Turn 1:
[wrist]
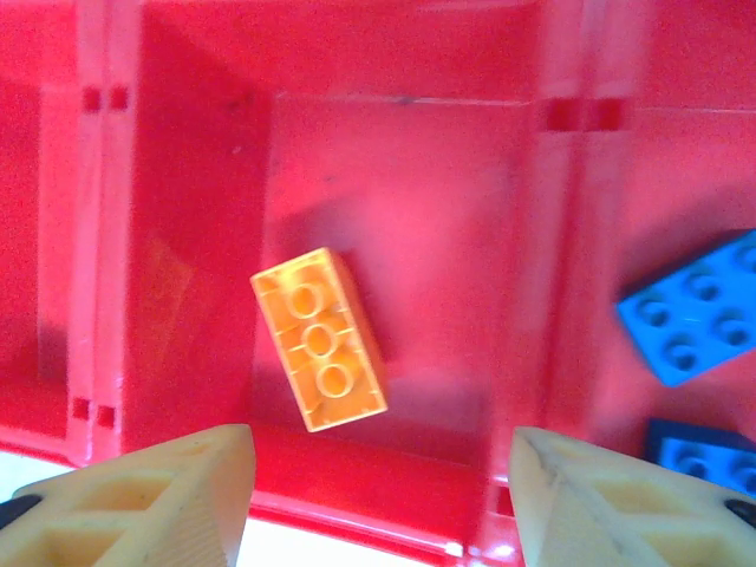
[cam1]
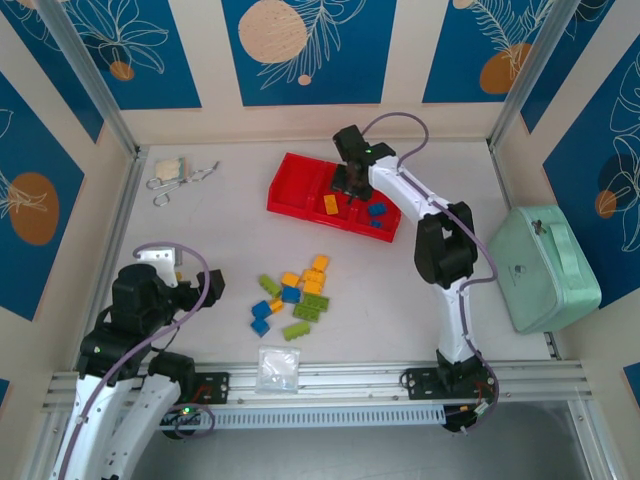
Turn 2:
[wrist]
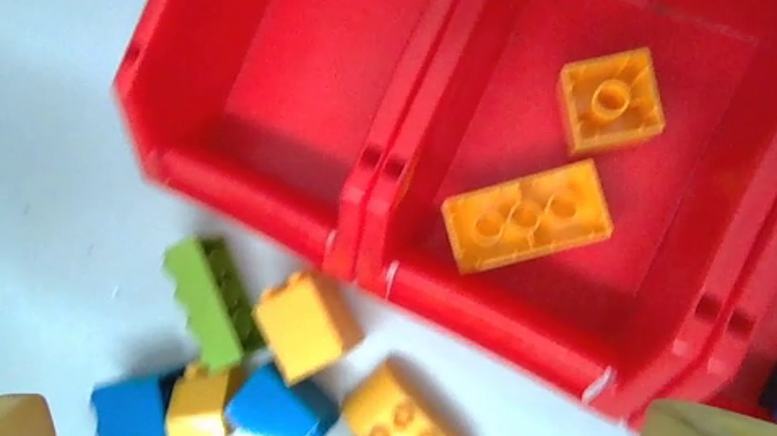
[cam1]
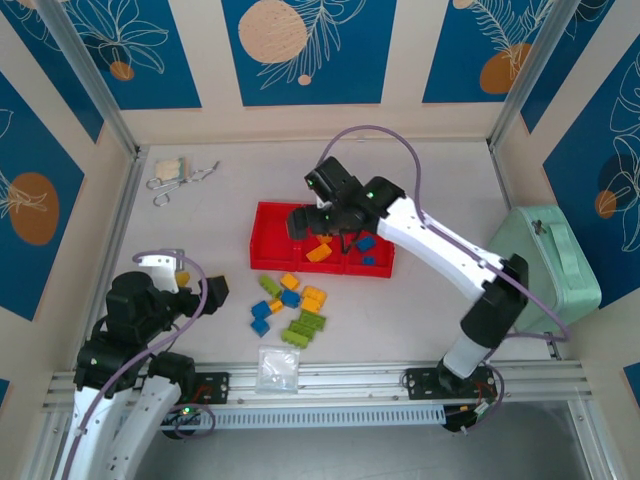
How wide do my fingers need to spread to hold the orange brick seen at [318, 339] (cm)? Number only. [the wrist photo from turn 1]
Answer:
3.5
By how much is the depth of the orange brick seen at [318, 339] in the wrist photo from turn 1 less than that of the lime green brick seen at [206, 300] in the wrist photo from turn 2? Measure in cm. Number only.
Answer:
12.7
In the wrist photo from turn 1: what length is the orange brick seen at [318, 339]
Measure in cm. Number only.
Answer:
6.4
